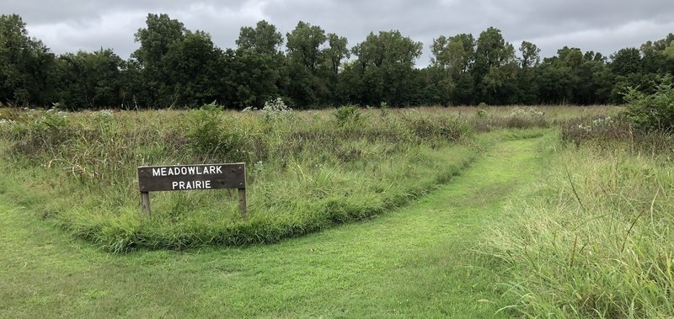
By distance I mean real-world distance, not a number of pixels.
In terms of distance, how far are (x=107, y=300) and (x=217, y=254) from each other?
1159 mm

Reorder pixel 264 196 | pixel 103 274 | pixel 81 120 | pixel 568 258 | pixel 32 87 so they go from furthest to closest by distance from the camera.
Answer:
pixel 32 87, pixel 81 120, pixel 264 196, pixel 103 274, pixel 568 258

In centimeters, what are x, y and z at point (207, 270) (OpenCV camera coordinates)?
(-117, 100, 393)

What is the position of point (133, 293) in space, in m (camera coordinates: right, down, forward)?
(-1.60, 1.06, 3.44)

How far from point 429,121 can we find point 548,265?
9.35 m

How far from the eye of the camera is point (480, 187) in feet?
24.1

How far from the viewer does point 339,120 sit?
11305 millimetres

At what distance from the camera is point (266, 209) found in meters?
5.16

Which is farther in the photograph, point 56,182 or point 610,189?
point 56,182

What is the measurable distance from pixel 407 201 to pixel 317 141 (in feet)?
9.13

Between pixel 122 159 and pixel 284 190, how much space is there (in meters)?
2.62

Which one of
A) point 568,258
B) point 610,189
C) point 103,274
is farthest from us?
point 610,189

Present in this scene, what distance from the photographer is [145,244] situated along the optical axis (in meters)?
4.47

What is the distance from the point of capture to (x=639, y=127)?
9141 millimetres

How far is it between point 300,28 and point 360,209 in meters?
50.8

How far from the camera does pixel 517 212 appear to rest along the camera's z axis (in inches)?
183

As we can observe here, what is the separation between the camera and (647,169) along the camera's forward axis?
5680 millimetres

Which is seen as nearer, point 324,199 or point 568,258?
point 568,258

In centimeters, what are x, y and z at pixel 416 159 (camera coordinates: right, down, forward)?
(156, 0, 854)

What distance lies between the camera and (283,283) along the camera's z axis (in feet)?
11.9

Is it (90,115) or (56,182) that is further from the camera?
(90,115)

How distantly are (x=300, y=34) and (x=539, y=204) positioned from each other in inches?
1982

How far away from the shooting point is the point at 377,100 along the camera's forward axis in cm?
5253
